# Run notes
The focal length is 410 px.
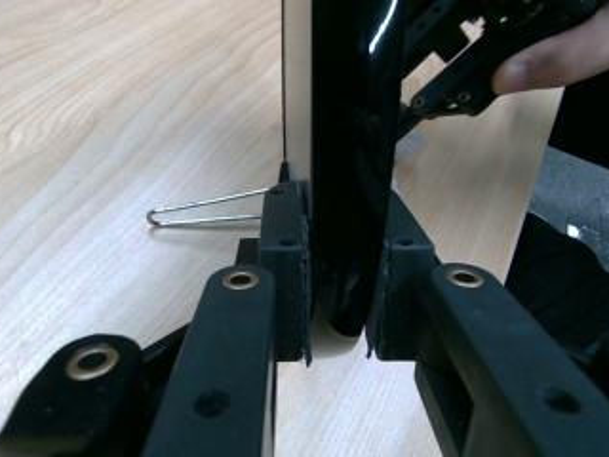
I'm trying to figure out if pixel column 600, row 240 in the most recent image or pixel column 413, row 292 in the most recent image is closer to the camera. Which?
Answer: Pixel column 413, row 292 in the most recent image
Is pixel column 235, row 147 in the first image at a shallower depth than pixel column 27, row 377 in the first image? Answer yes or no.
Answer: No
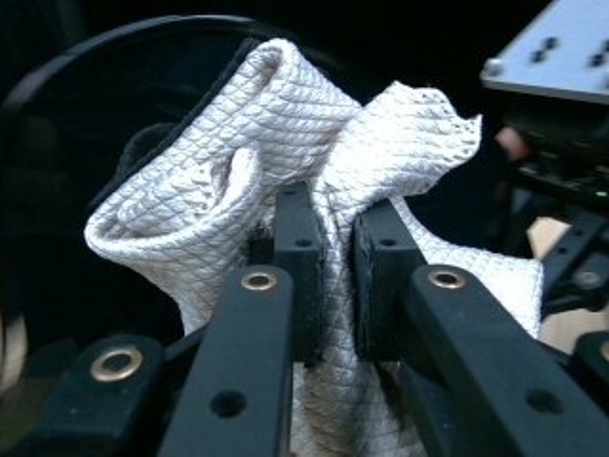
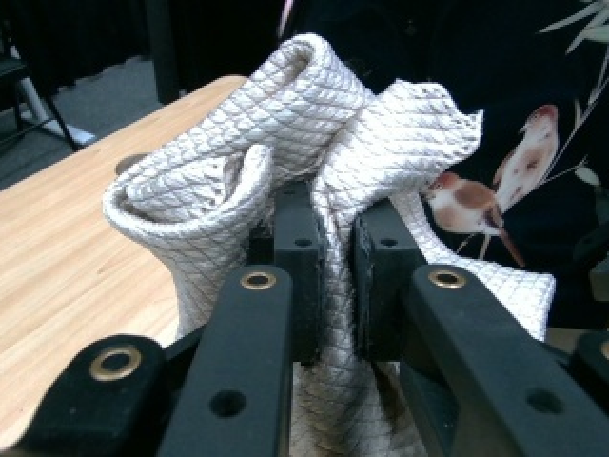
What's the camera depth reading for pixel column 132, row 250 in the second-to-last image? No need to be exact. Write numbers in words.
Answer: Ninety-four millimetres
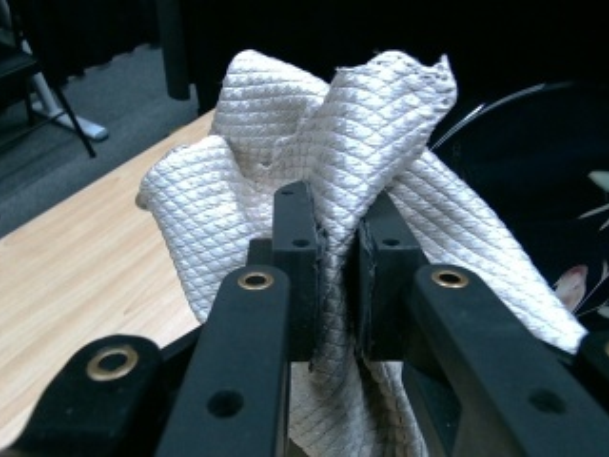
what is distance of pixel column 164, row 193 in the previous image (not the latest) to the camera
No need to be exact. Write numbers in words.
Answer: Ninety-seven millimetres
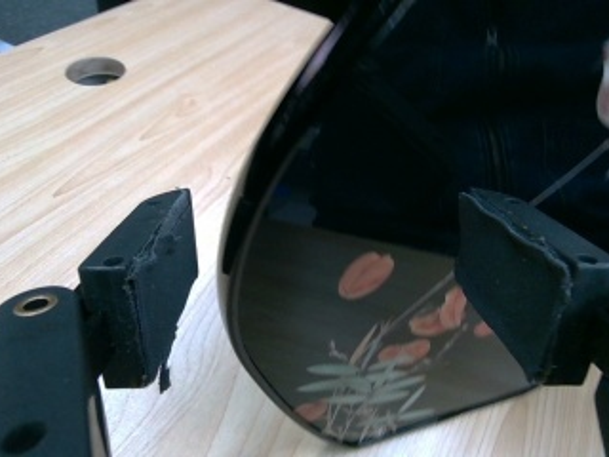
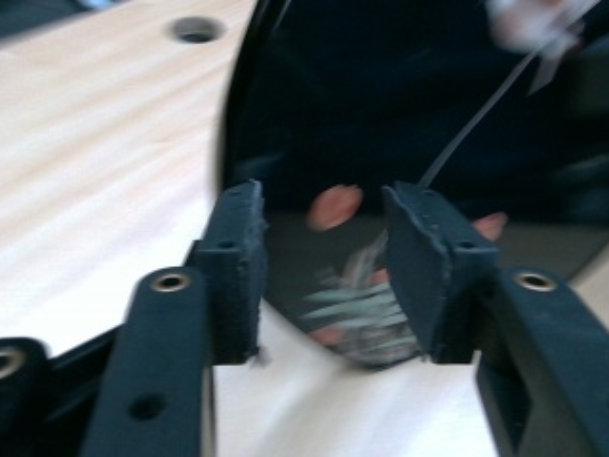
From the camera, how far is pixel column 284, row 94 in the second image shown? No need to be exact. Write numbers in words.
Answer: Ninety-nine millimetres
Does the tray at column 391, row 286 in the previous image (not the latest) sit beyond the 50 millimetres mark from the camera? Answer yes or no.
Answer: Yes
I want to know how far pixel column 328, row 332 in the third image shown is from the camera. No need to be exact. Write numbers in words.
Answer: Eighty-nine millimetres
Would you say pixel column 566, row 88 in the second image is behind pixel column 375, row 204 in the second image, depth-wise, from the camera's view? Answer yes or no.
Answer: Yes
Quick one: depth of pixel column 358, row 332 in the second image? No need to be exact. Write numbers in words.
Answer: Eighty-eight millimetres
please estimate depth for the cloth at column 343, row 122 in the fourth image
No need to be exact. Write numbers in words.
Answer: Ninety-five millimetres
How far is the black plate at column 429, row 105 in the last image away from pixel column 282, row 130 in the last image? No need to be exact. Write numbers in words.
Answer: Fifty-two millimetres
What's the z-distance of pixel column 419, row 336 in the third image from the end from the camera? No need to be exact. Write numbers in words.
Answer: Seventy-five millimetres
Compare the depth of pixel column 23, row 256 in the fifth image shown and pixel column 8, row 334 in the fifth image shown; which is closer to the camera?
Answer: Pixel column 8, row 334 in the fifth image shown
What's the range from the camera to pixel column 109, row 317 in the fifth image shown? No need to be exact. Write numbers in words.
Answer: Seventy millimetres
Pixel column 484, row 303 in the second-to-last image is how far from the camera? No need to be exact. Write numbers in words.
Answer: Ninety-two millimetres
